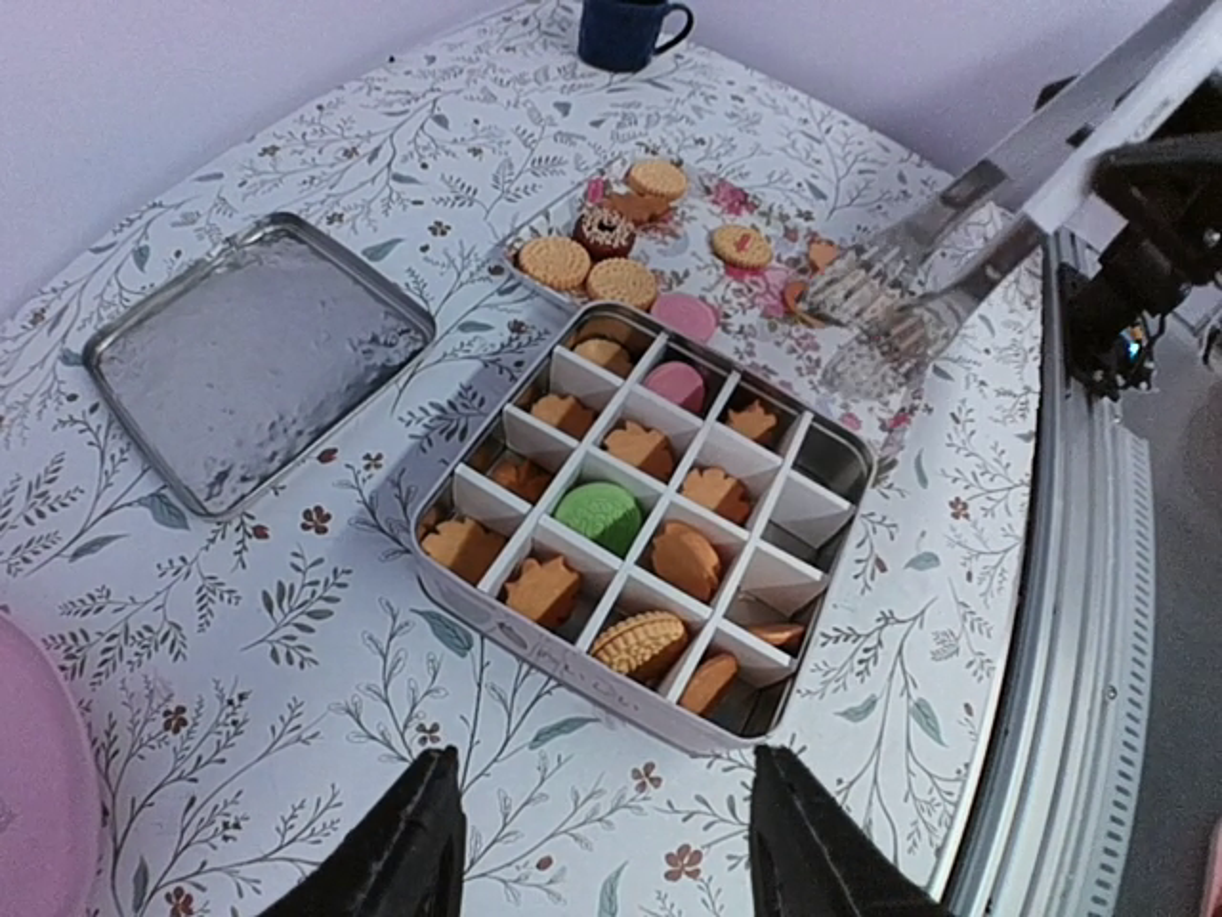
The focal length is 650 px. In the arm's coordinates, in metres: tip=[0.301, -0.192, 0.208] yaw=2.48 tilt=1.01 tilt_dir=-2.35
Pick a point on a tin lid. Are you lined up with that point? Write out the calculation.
Tin lid: pixel (243, 358)
Where the gripper would land if lowered straight down: (526, 799)
Gap right in the picture ≈ -0.190 m
Gap up in the picture ≈ 0.230 m
Picture right, in the arm's axes = (cos(yaw), sin(yaw)) = (cos(2.48), sin(2.48)) = (-0.789, 0.614)
Picture up, in the arm's axes = (-sin(yaw), cos(yaw)) = (-0.614, -0.789)
Move = gap right × picture right + gap up × picture up = -0.190 × (-0.789, 0.614) + 0.230 × (-0.614, -0.789) = (0.009, -0.298) m
Target = tip + move = (0.301, -0.192) + (0.009, -0.298) = (0.310, -0.490) m
Length of the move = √(0.009² + (-0.298)²) = 0.298 m
Lined up (within 0.02 m)? 0.298 ≥ 0.02, so no
